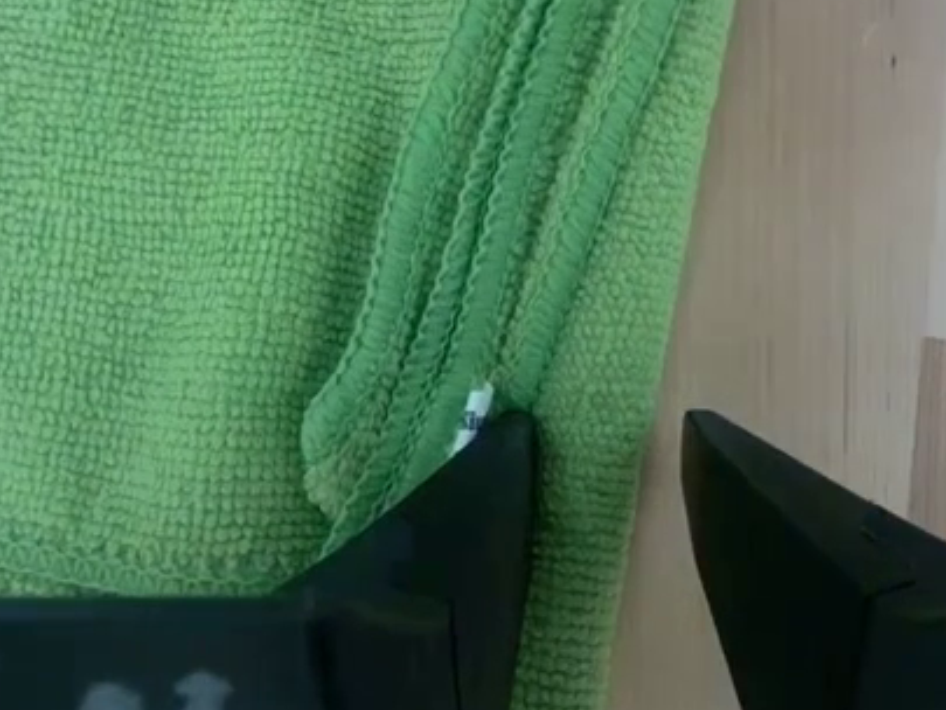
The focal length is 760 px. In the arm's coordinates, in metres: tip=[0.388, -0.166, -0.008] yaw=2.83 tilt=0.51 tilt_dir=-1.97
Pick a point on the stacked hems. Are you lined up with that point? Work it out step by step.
Stacked hems: at (442, 388)
Where the gripper would land: (599, 448)
Offset right in the image ≈ -0.023 m
Offset up in the image ≈ 0.009 m
Image right, in the arm's axes = (cos(yaw), sin(yaw)) = (cos(2.83), sin(2.83)) = (-0.952, 0.307)
Image up, in the arm's axes = (-sin(yaw), cos(yaw)) = (-0.307, -0.952)
Move = offset right * image right + offset up * image up = -0.023 * (-0.952, 0.307) + 0.009 * (-0.307, -0.952) = (0.019, -0.016) m
Goal = tip + move = (0.388, -0.166) + (0.019, -0.016) = (0.407, -0.182) m
Distance to move = sqrt(0.019^2 + (-0.016)^2) = 0.025 m
Lined up (within 0.02 m)? 0.025 >= 0.02, so no
